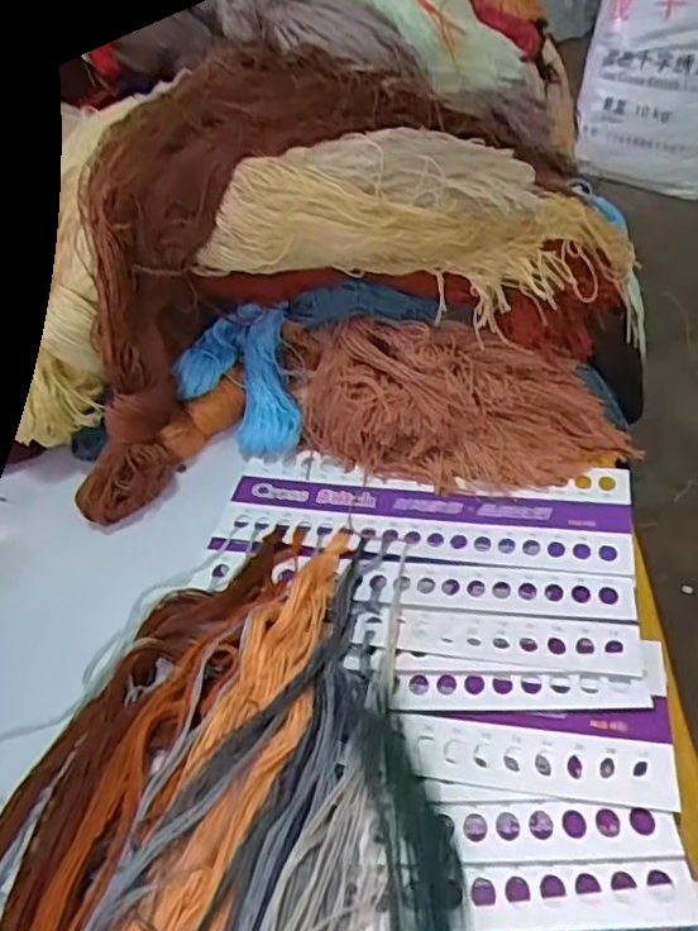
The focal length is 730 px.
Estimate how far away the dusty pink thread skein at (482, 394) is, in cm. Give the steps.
Opposite edges: (302, 441), (638, 450)
True size ≈ 21.0 cm
Size in the image = √((638 - 302)² + (450 - 441)²) = 336 px
Distance from the camera = focal length · true size / size in the image = 730 · 21.0 / 336 = 45.6 cm
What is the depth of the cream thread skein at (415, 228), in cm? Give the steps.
Opposite edges: (228, 186), (635, 265)
True size ≈ 24.9 cm
Size in the image = √((635 - 228)² + (265 - 186)²) = 415 px
Distance from the camera = focal length · true size / size in the image = 730 · 24.9 / 415 = 43.8 cm
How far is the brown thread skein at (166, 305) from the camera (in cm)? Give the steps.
Opposite edges: (85, 515), (499, 120)
True size ≈ 35.3 cm
Size in the image = √((499 - 85)² + (515 - 120)²) = 572 px
Distance from the camera = focal length · true size / size in the image = 730 · 35.3 / 572 = 45.1 cm
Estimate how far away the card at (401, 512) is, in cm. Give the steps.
Opposite edges: (226, 507), (633, 523)
True size ≈ 24.4 cm
Size in the image = √((633 - 226)² + (523 - 507)²) = 407 px
Distance from the camera = focal length · true size / size in the image = 730 · 24.4 / 407 = 43.8 cm
